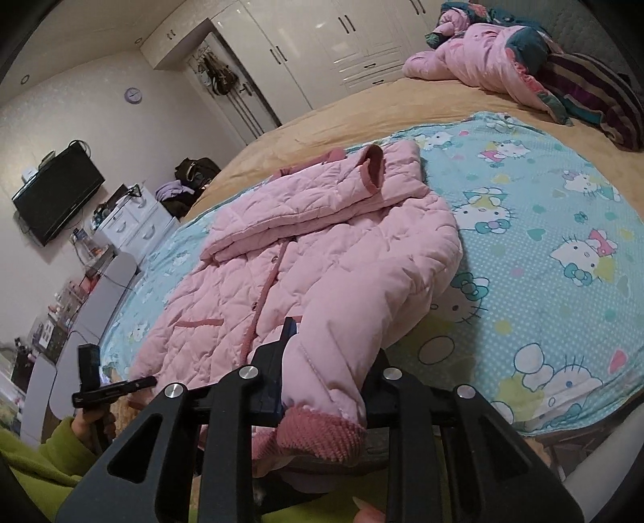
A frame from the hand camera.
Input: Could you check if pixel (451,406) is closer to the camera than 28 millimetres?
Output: No
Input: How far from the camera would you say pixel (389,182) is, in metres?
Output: 0.364 metres
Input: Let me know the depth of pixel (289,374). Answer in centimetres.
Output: 7.8 centimetres
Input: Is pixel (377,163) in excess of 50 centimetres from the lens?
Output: No
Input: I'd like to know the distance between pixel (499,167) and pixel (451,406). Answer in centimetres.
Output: 44.7 centimetres
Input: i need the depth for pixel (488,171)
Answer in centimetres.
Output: 34.1 centimetres
